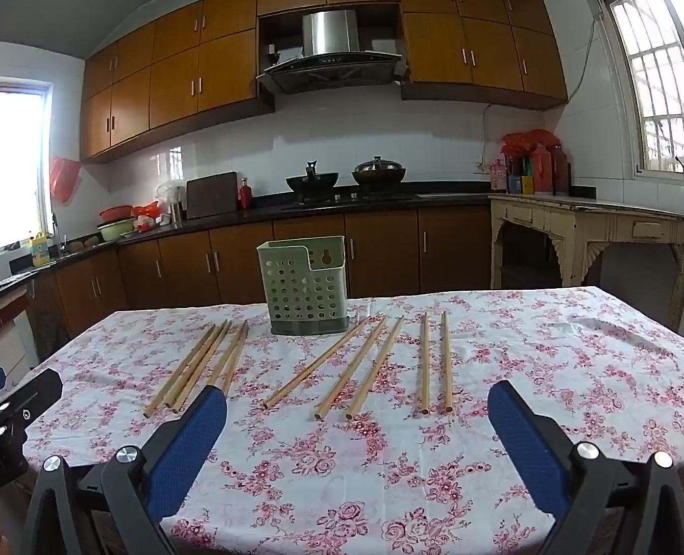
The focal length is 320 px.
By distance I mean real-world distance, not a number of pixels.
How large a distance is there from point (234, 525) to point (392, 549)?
0.388ft

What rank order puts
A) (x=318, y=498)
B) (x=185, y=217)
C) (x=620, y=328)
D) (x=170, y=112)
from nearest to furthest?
(x=318, y=498) < (x=620, y=328) < (x=170, y=112) < (x=185, y=217)

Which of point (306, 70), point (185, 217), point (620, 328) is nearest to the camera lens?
point (620, 328)

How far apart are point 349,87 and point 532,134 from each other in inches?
51.58

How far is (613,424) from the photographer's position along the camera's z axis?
0.20 m

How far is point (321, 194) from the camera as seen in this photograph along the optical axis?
5.894 ft

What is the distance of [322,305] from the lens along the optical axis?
1.584 ft

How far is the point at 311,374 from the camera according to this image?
1.240 ft

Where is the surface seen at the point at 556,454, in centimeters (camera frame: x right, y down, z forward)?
(5.5, 4.5, 5.7)

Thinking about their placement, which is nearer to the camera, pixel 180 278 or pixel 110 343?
pixel 110 343

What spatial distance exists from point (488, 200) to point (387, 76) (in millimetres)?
1053

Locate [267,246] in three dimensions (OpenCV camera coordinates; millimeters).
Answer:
(-121, -51, 498)

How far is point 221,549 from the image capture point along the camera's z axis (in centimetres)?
15.0

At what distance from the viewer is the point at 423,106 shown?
1906mm

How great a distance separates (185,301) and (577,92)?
2841 mm

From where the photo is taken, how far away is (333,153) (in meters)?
2.03

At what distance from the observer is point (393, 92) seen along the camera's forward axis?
189.5 centimetres

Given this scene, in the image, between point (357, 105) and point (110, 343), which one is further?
point (357, 105)

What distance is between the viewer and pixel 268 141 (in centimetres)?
203.2

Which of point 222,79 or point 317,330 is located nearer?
point 317,330

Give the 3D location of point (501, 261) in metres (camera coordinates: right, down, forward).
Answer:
(0.827, -0.093, 1.498)

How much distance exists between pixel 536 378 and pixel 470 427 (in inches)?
4.80

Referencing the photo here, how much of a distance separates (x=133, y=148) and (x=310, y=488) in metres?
2.66
